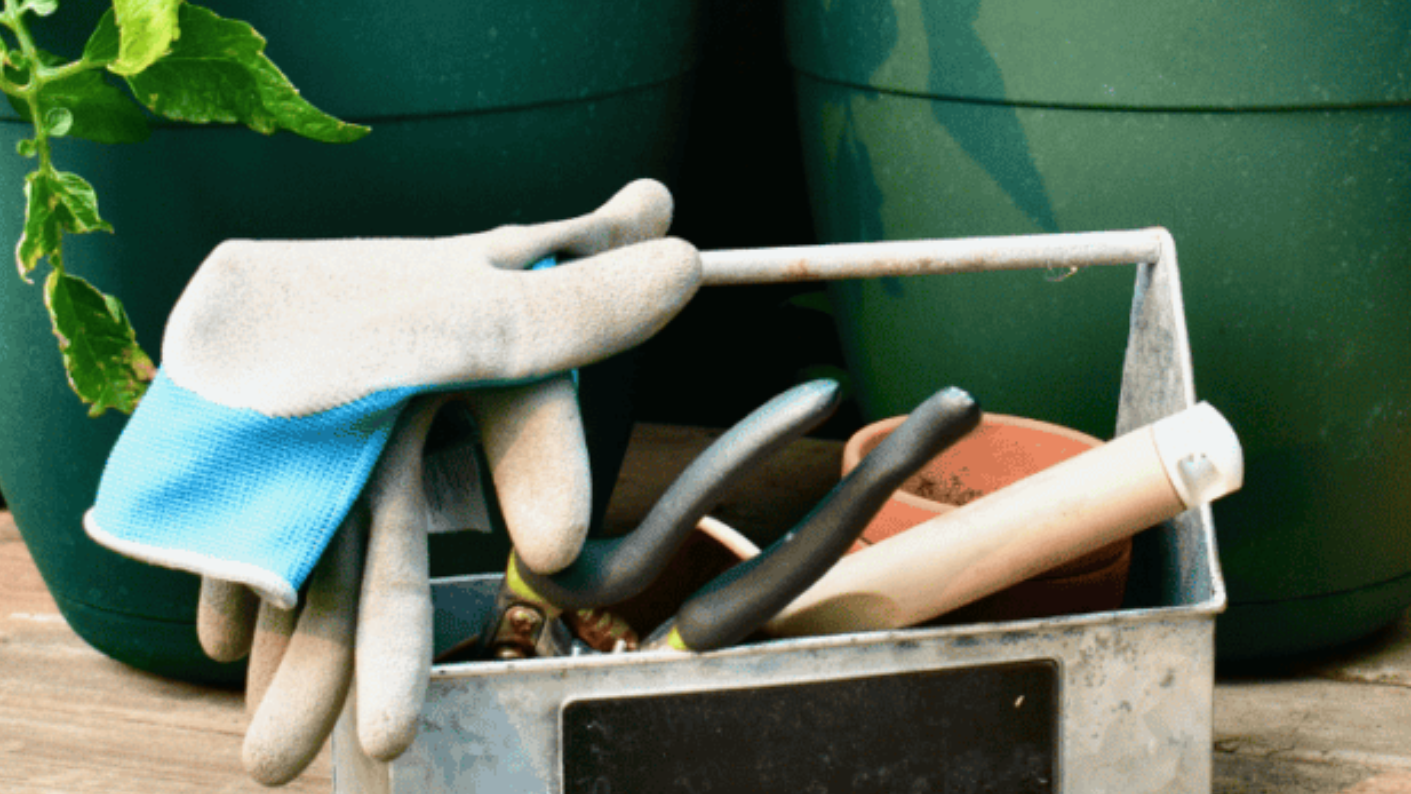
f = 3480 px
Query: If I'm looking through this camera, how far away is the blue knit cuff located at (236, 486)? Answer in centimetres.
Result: About 117 centimetres.
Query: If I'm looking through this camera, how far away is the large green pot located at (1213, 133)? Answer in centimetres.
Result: About 139 centimetres.
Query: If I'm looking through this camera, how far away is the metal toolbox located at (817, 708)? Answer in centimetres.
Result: About 123 centimetres.
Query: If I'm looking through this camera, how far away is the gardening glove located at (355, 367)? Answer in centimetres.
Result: About 117 centimetres.
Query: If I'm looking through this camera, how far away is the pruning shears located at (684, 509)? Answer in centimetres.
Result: About 121 centimetres.
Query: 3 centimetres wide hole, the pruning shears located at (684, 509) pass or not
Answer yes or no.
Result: no
